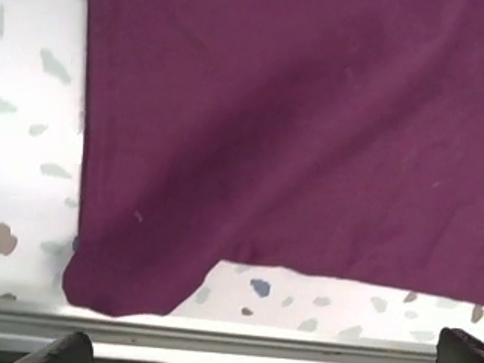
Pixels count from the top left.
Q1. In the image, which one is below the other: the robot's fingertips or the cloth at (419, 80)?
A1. In the image, the robot's fingertips are below the cloth at (419, 80).

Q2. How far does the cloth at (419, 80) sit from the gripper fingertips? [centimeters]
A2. About 24.0 cm straight-line.

